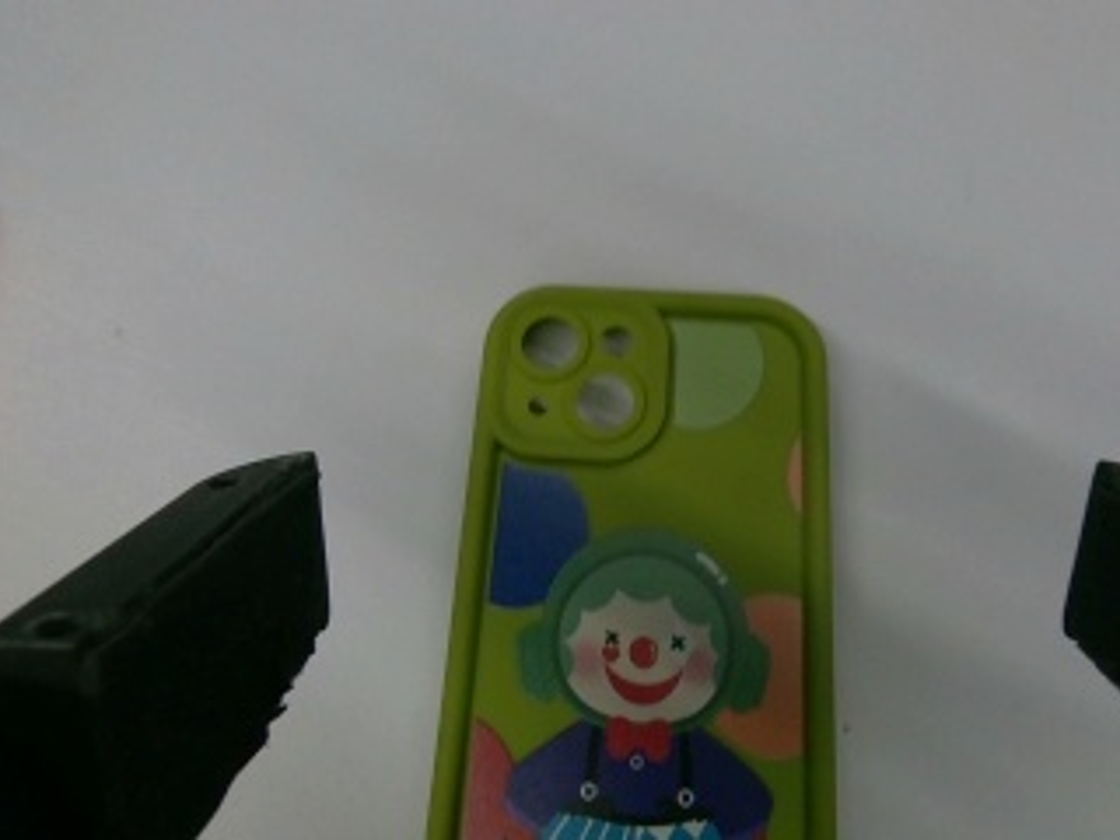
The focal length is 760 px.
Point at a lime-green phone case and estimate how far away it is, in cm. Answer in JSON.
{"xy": [638, 715], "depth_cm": 14.5}
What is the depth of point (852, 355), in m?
0.173
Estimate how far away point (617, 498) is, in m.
0.158
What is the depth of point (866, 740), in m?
0.149
